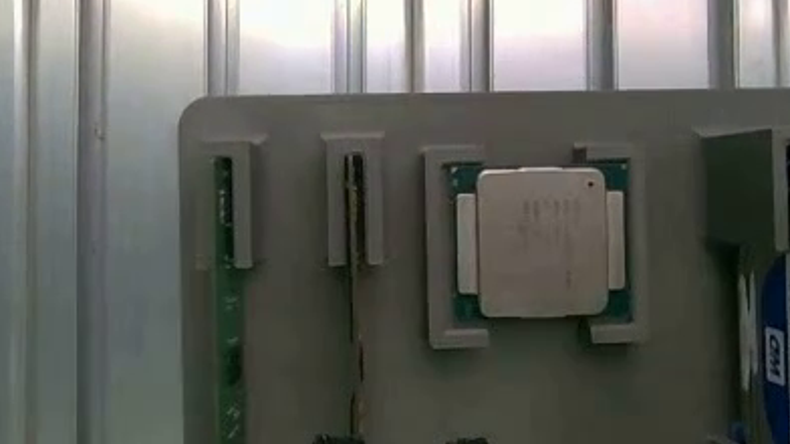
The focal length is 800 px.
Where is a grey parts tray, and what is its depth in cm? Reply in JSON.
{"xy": [599, 410], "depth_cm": 24.1}
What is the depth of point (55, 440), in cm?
24.1
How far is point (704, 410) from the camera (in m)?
0.243
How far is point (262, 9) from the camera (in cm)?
24.8
